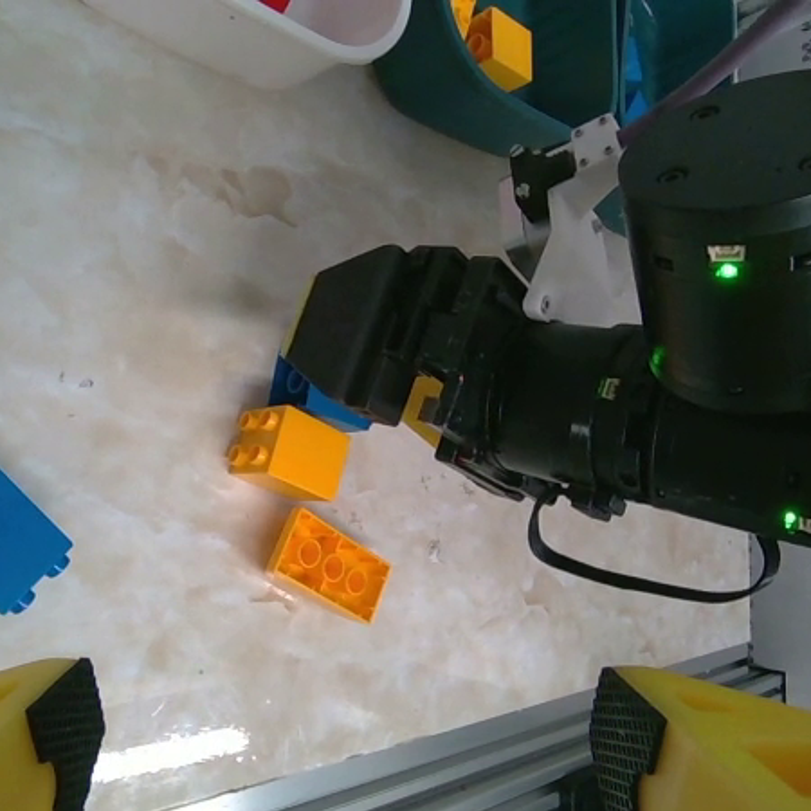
For this frame, decide whether the end effector is aligned with the orange-yellow brick to within 3 centimetres. No
What forward advance puts the fingertips level with the orange-yellow brick? I need it in cm. Round it. Say it as you would aloud. Twenty centimetres
